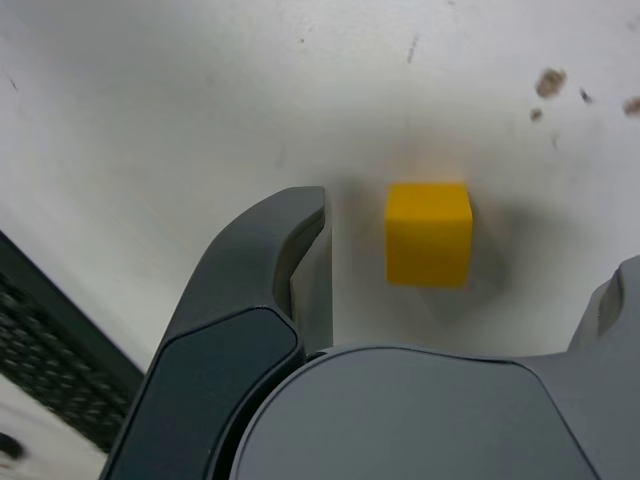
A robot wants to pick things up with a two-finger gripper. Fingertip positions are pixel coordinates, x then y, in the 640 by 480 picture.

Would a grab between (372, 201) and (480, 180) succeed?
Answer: Yes

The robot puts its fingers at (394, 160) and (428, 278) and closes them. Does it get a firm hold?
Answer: Yes

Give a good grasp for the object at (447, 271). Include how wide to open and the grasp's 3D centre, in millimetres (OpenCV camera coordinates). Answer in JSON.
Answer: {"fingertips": [[367, 223], [487, 223]], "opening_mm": 61, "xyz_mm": [56, -9, 203]}

